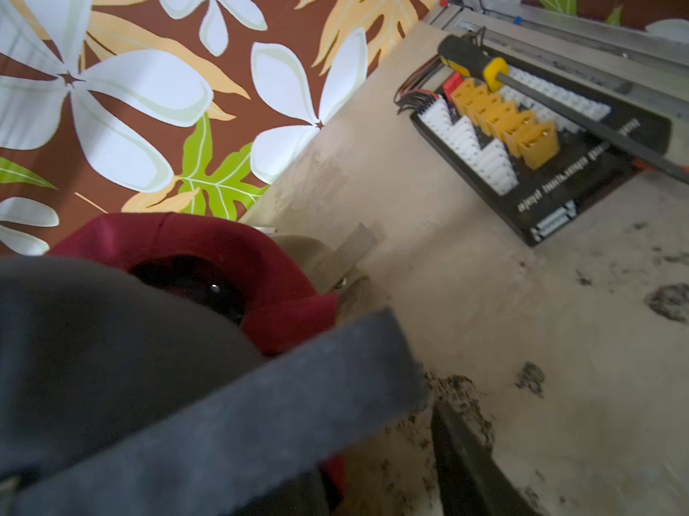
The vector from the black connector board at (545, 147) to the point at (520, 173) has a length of 1.6 centimetres.
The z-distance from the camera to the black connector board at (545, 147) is 14.2 centimetres.
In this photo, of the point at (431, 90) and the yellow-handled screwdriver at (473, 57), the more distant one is the point at (431, 90).
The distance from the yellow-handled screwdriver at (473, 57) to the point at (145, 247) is 21.5 centimetres.
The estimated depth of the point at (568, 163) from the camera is 13.9 centimetres.
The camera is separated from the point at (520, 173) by 15.3 centimetres.
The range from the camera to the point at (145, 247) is 13.4 centimetres.
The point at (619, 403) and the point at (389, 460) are 10.3 centimetres apart.
